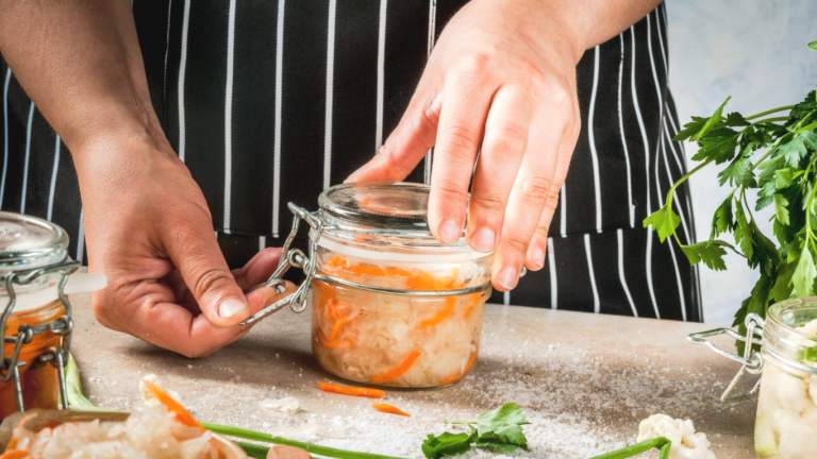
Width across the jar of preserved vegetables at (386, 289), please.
0.091 m
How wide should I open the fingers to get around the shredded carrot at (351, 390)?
0.004 m
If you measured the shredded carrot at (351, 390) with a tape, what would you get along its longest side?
0.032 m
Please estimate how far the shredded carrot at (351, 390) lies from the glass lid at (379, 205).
0.094 m
